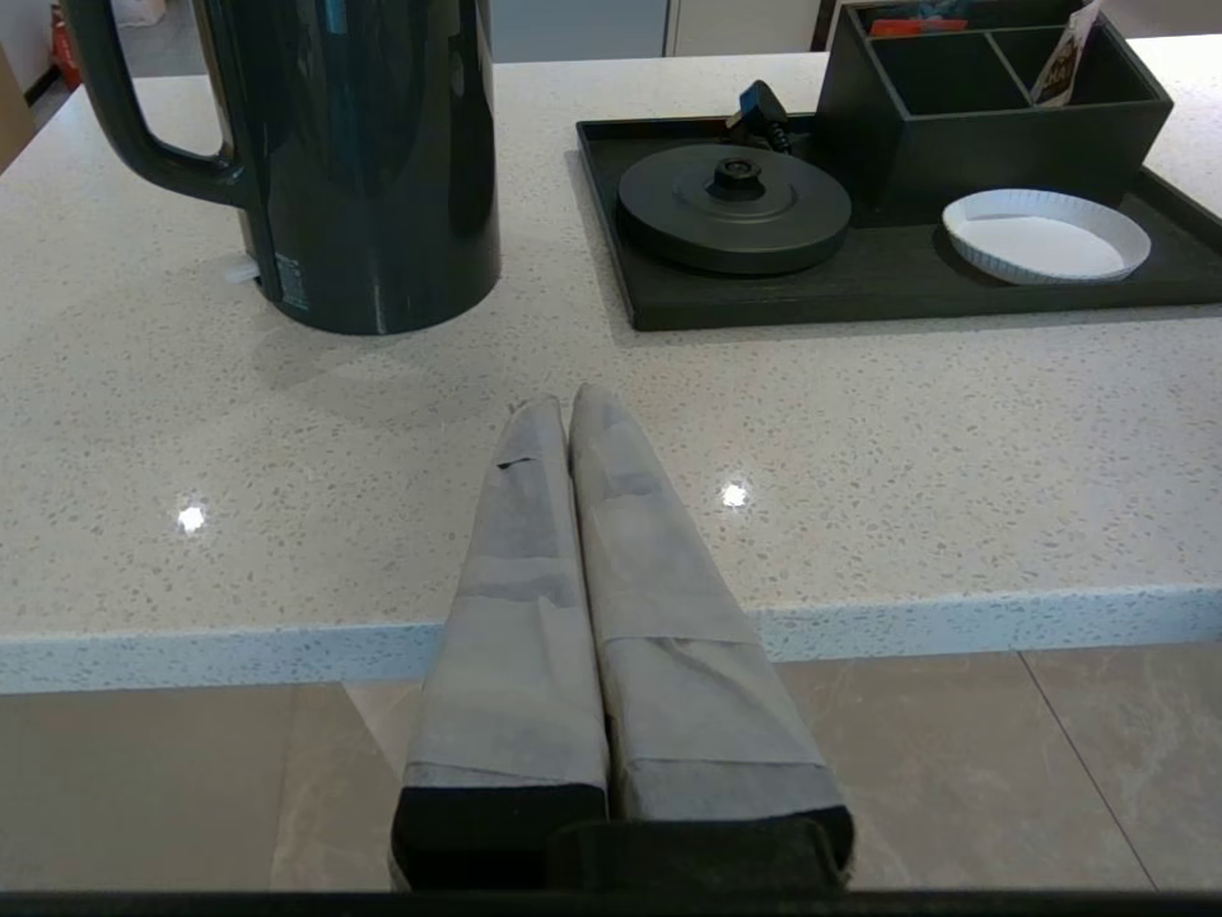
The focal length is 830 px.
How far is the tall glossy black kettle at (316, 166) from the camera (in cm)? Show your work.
Actual span: about 16.8 cm
Opposite edges: (129, 166), (494, 166)
Span in the image = 494 - 129 = 365 px
Depth = focal length * actual span / span in the image = 830 * 16.8 / 365 = 38.2 cm
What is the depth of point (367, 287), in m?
0.406
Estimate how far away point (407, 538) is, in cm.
34.2
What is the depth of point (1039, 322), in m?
0.442
